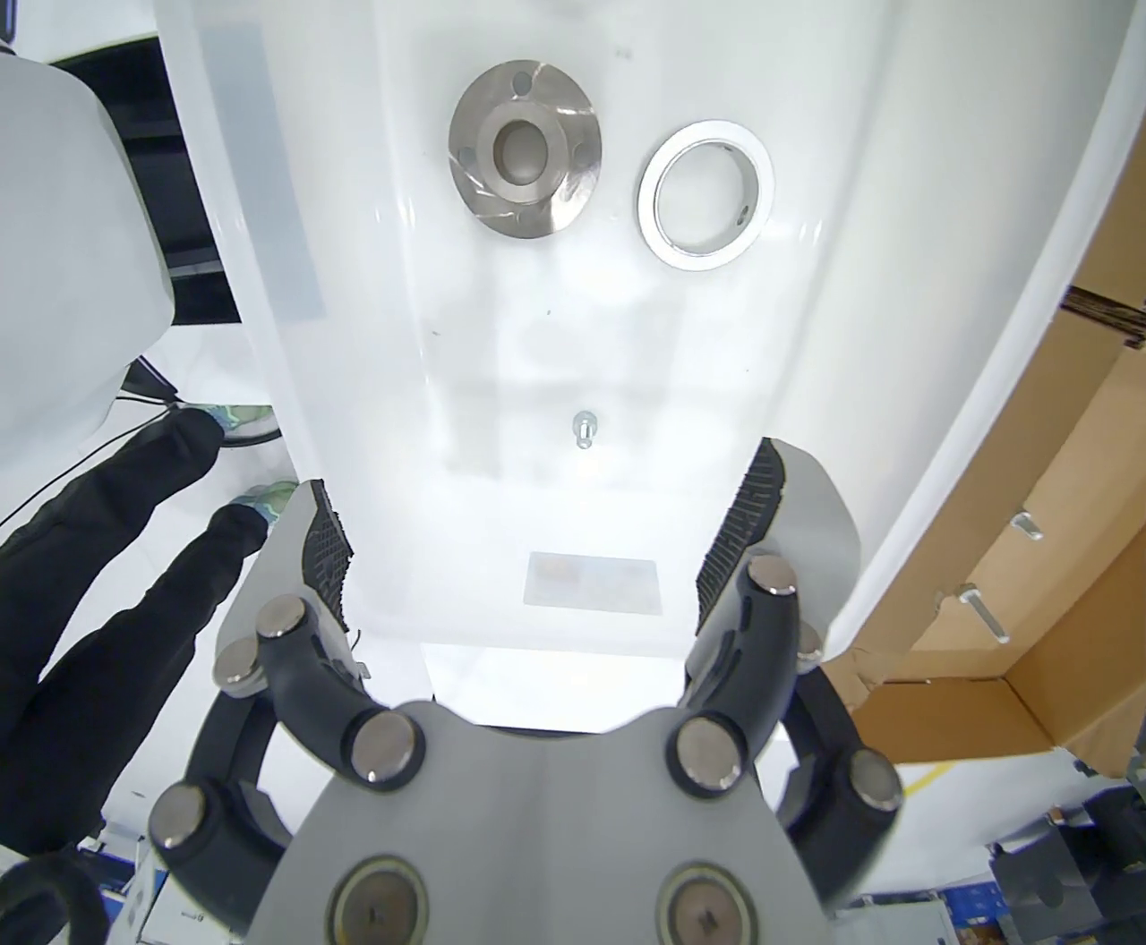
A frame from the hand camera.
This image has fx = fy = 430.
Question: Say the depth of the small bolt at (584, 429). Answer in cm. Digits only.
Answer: 21.4

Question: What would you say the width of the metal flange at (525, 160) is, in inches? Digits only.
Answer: 2.1

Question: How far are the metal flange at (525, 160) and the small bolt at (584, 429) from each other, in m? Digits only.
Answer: 0.115

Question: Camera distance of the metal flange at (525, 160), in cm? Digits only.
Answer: 14.4

